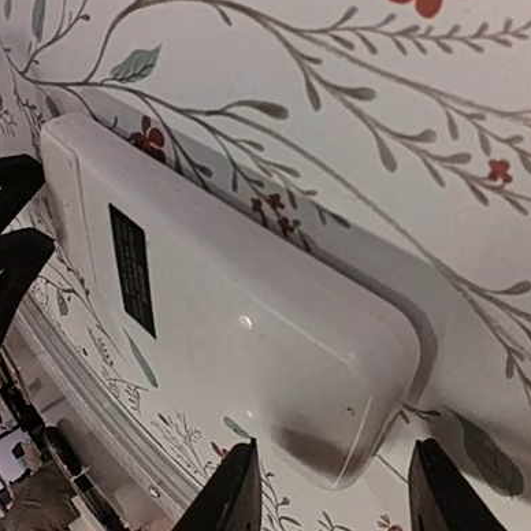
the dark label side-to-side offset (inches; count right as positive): -2
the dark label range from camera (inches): 4
